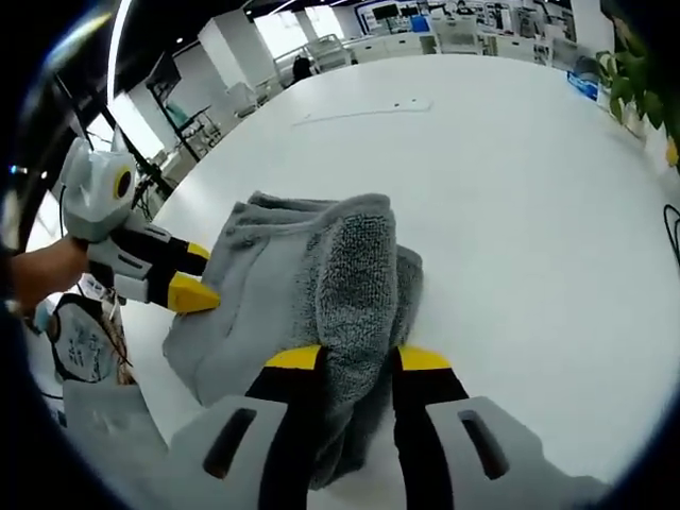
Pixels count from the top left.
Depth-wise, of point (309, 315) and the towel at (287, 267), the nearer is point (309, 315).
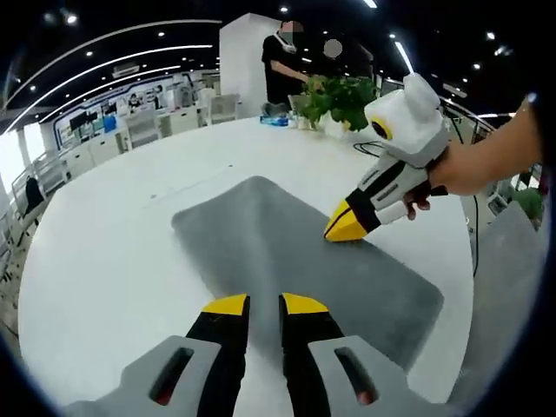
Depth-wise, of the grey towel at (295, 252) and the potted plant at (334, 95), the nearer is the grey towel.
